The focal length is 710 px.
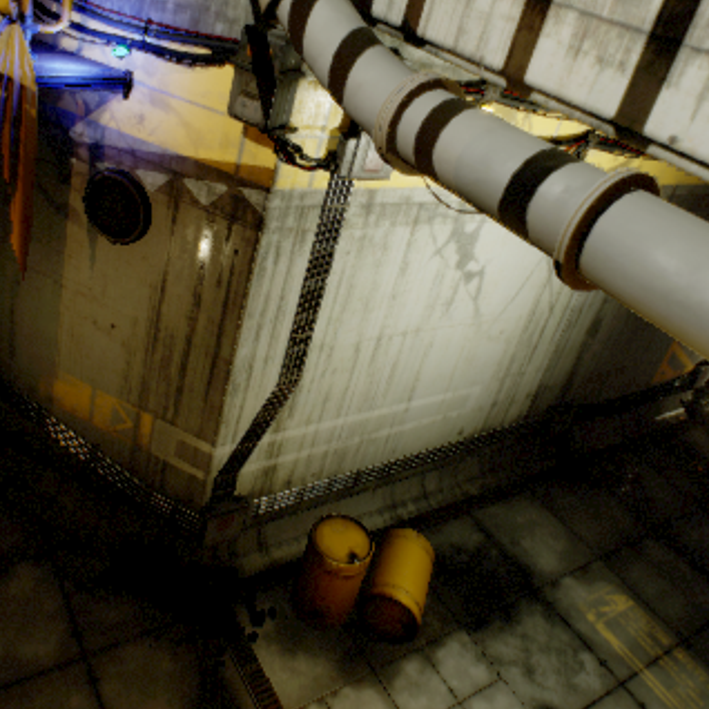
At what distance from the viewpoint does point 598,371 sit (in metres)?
13.2

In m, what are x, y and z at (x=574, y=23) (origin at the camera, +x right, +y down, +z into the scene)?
(1.21, -1.84, 3.78)

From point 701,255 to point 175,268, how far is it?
5723 millimetres

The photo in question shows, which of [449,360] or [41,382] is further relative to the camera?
[449,360]

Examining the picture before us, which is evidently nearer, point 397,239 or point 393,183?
point 393,183

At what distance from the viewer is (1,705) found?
771 cm

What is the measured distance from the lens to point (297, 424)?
9.15 meters

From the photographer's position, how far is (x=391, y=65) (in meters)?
4.36

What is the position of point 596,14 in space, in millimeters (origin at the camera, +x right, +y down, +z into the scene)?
(1294, -1831, 3664)

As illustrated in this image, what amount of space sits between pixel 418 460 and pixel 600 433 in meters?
4.99

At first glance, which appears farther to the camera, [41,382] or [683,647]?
[683,647]

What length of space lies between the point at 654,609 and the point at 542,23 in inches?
385

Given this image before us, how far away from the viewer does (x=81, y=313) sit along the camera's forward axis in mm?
8325

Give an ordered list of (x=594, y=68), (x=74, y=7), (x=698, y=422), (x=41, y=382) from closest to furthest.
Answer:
(x=594, y=68)
(x=74, y=7)
(x=41, y=382)
(x=698, y=422)

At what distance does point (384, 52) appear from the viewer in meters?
4.45

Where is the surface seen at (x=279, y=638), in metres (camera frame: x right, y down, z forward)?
(-0.93, 3.37, 9.20)

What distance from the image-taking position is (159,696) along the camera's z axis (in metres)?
8.25

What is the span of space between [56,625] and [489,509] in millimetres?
6634

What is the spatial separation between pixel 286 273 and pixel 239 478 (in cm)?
297

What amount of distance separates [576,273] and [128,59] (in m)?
5.20

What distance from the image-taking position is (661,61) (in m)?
3.45

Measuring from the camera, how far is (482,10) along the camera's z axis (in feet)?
13.9

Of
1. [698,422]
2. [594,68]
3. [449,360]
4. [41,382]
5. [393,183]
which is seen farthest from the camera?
[698,422]
